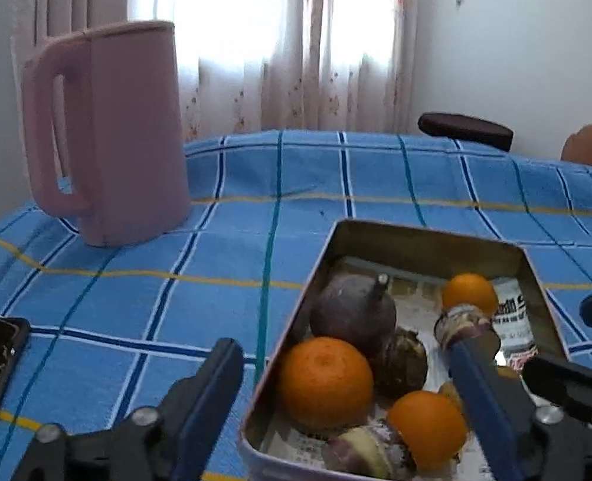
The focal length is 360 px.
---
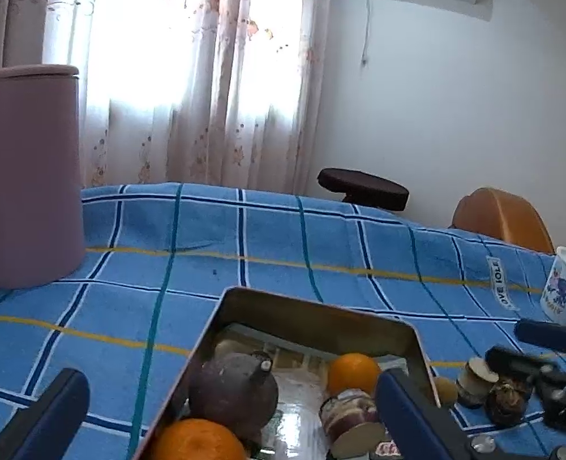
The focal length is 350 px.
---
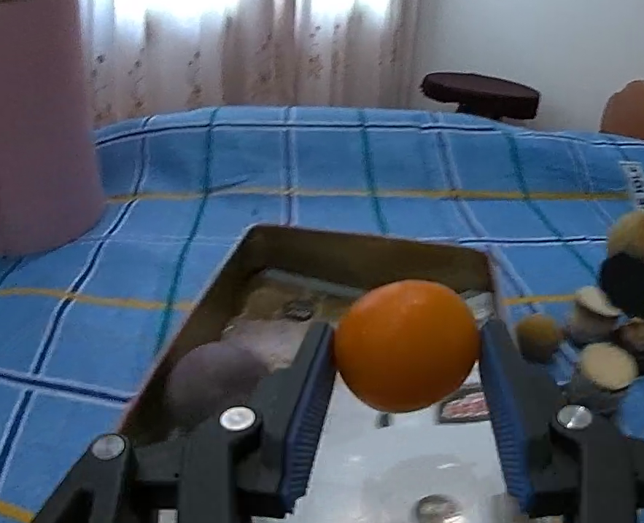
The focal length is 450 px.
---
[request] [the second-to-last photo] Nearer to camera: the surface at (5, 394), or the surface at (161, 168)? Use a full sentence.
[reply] In the depth comparison of the surface at (5, 394) and the surface at (161, 168), the closer one is the surface at (5, 394).
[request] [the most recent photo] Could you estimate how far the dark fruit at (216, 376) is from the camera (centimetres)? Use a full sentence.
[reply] The dark fruit at (216, 376) is at a depth of 16.5cm.
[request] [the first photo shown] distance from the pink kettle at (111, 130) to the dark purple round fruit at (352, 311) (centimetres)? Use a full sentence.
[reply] A string stretched from the pink kettle at (111, 130) to the dark purple round fruit at (352, 311) would measure 26.7cm.
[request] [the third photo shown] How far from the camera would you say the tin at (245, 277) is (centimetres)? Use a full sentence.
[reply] Relative to the camera, the tin at (245, 277) sits at a depth of 27.7cm.
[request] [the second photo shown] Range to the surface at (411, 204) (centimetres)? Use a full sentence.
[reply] The surface at (411, 204) is at a depth of 251.0cm.
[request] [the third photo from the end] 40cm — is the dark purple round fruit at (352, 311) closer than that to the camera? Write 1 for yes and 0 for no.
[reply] 1
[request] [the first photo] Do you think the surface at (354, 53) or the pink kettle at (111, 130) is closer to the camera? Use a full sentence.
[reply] Between the surface at (354, 53) and the pink kettle at (111, 130), the one that comes first in depth is the pink kettle at (111, 130).
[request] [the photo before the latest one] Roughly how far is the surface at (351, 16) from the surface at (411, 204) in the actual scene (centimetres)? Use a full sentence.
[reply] Going straight from the surface at (351, 16) to the surface at (411, 204) covers 153.2cm.
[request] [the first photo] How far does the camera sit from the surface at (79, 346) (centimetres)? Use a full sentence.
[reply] The depth of the surface at (79, 346) is 21.1cm.
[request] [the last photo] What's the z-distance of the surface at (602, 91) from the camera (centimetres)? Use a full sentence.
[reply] The camera is separated from the surface at (602, 91) by 200.1cm.
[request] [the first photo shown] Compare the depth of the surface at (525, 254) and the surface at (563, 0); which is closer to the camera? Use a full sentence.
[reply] Of the two, the surface at (525, 254) and the surface at (563, 0), the one nearest the camera is the surface at (525, 254).
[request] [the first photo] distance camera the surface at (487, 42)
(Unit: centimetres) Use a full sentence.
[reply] The surface at (487, 42) appears at a camera distance of 197.7cm.
